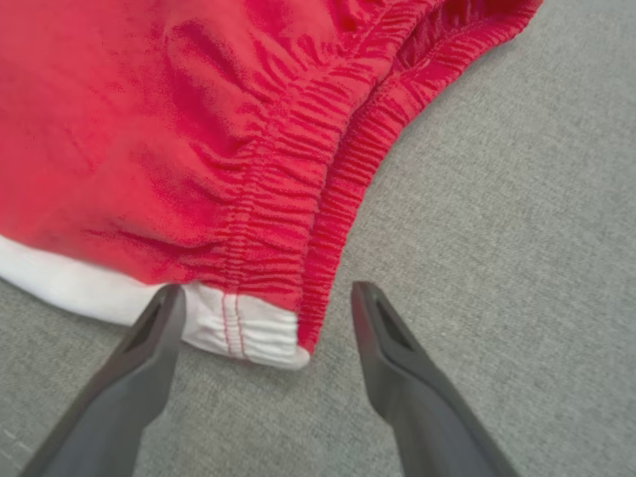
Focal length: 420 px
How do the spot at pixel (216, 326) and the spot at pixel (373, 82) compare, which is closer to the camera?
the spot at pixel (216, 326)
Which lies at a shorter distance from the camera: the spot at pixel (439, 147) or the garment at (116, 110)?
the garment at (116, 110)
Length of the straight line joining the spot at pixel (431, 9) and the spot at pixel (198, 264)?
approx. 11.8 centimetres
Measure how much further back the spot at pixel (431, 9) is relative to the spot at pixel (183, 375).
approx. 4.2 centimetres
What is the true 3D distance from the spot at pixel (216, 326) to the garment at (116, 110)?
approx. 8.0 centimetres
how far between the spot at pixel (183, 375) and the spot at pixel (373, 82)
approx. 9.9 centimetres
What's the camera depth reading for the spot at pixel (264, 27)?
approx. 13.2 centimetres
